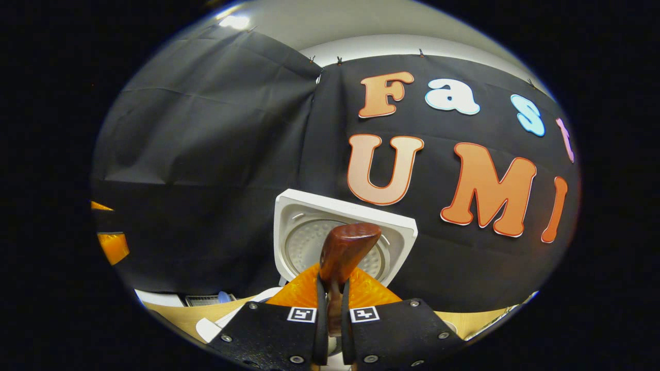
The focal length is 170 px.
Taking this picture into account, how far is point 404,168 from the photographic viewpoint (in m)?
0.551

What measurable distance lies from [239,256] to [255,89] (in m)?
1.022

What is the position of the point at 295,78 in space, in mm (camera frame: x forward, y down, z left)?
(754, -742, 220)

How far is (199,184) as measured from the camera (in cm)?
55.8

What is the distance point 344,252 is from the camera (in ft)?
0.284

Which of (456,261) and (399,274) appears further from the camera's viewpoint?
(399,274)

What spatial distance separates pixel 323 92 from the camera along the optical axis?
79.5cm

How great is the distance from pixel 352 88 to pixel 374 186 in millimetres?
597

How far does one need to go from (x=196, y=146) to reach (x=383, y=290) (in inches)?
31.20

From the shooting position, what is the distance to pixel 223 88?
0.511 m

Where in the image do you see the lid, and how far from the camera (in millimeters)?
(304,219), 243 millimeters

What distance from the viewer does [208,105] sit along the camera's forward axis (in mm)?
481

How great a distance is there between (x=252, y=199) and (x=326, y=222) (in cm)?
64.5

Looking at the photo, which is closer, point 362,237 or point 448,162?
point 362,237

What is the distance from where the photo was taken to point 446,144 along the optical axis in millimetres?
461

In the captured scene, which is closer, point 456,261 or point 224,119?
point 456,261

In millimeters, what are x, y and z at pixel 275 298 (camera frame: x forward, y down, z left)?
(77, 78, 36)

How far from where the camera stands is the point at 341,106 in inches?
29.60
